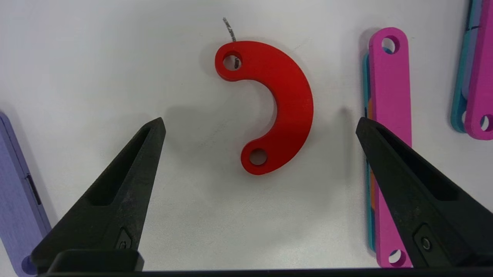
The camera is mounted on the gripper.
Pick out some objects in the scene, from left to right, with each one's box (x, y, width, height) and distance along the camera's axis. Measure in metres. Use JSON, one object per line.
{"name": "purple flat bar", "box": [0, 112, 51, 165], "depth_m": 0.120}
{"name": "red curved piece", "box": [215, 41, 99, 134], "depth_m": 0.125}
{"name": "purple flat bar", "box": [369, 27, 43, 240], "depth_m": 0.127}

